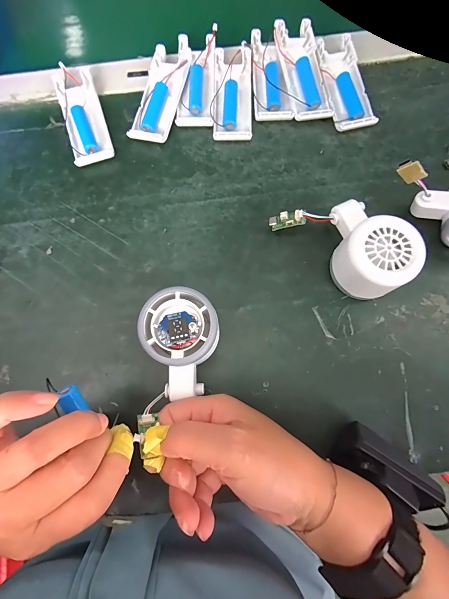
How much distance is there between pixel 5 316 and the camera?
277mm

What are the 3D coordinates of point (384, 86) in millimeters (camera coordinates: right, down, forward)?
(172, -229, 325)

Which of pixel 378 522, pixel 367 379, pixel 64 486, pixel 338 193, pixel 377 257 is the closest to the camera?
pixel 64 486

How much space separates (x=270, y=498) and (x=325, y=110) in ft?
1.128

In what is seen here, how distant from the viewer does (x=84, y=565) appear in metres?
0.227

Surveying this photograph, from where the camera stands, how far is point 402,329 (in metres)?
0.269

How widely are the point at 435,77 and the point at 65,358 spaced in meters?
0.474

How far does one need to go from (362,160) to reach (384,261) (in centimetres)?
13.9

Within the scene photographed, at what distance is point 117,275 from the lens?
0.286 m

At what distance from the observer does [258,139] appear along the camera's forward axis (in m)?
0.315

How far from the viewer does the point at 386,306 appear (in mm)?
274

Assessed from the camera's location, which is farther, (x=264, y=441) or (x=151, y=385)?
(x=151, y=385)

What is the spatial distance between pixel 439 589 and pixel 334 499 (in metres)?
0.074

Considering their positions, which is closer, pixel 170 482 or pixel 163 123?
pixel 170 482

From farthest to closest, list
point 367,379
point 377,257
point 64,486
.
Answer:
1. point 367,379
2. point 377,257
3. point 64,486

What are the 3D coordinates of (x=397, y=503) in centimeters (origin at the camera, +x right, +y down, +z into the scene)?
(11.2, 13.2, 19.6)

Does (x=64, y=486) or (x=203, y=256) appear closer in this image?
(x=64, y=486)

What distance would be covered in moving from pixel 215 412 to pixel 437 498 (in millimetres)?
169

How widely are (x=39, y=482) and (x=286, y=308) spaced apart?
8.40 inches

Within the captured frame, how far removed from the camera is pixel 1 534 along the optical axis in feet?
0.501

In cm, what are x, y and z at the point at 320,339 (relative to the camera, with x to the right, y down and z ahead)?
(8.6, 3.6, 27.0)

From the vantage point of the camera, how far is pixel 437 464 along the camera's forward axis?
0.801 ft

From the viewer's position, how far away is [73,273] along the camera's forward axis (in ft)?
0.945
